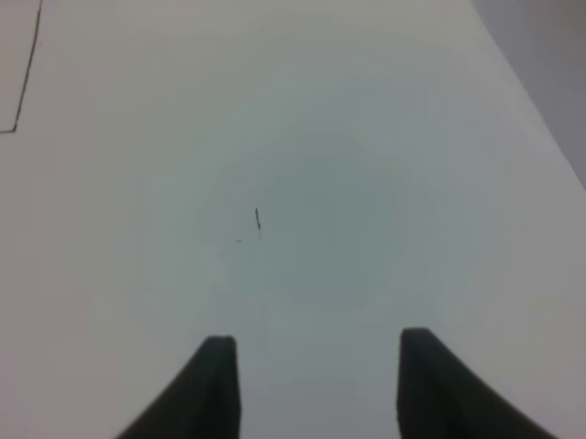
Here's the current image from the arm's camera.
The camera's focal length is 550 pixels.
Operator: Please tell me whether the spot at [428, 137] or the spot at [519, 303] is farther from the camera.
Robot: spot at [428, 137]
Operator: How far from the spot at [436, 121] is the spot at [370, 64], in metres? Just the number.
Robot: 0.101
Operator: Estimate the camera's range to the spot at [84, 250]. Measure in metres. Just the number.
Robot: 0.414
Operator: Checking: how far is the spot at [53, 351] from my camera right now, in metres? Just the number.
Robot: 0.364
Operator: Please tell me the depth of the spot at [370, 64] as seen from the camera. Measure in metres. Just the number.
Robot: 0.565
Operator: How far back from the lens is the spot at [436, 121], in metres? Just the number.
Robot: 0.512
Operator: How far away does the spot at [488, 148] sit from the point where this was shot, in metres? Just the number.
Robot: 0.491
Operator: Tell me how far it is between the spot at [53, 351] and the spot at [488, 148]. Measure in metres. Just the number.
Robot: 0.384
